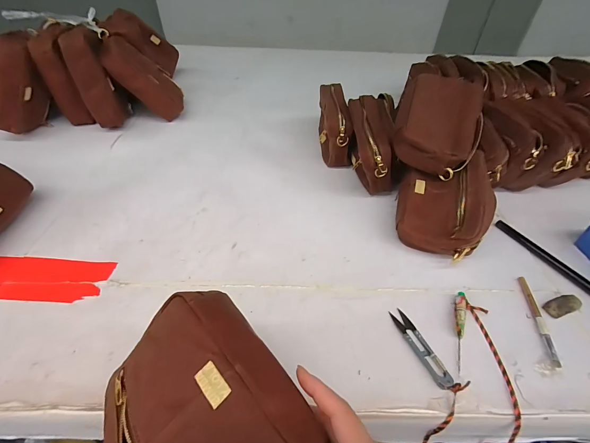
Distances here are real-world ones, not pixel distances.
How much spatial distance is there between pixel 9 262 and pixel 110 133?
389mm

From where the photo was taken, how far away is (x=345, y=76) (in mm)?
1049

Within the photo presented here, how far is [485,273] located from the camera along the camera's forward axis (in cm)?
46.0

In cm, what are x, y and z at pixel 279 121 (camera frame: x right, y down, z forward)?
(-4.1, -26.8, 81.8)

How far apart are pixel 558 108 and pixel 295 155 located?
0.605 meters

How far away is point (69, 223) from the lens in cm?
49.7

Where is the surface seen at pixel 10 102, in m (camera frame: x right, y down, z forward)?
(-0.609, -0.254, 0.651)

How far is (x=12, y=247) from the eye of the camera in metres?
0.462

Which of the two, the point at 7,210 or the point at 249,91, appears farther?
the point at 249,91

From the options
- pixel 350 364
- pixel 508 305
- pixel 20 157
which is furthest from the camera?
pixel 20 157

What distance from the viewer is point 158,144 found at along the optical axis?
716 millimetres

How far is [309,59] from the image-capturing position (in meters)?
1.069

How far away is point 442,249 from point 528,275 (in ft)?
0.458

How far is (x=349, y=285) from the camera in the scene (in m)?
0.434

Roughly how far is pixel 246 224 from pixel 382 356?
0.286 m

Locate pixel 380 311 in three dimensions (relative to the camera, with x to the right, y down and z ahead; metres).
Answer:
(0.115, 0.120, 0.407)

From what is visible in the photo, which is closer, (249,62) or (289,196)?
(289,196)

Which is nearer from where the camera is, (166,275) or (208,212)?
(166,275)

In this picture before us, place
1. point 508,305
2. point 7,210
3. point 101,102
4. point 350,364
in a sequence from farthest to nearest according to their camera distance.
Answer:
point 101,102 > point 7,210 > point 508,305 > point 350,364

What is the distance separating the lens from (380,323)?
1.294 ft

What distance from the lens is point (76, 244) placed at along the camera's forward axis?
473mm

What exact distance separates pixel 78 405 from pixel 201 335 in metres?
0.200

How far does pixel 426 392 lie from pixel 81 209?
584 millimetres
